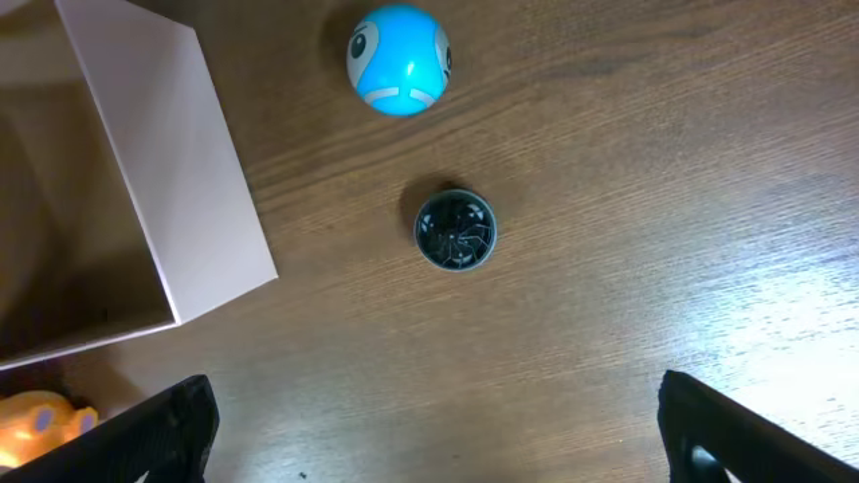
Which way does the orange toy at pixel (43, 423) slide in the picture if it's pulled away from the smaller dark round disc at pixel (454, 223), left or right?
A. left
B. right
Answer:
A.
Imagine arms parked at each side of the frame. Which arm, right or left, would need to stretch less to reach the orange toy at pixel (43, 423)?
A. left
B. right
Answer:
A.
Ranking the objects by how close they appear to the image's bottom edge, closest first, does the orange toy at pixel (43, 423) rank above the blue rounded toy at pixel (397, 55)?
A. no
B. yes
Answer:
B.
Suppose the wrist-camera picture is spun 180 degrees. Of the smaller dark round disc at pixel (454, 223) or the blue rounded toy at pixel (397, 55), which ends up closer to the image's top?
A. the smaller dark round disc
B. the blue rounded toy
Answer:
A.
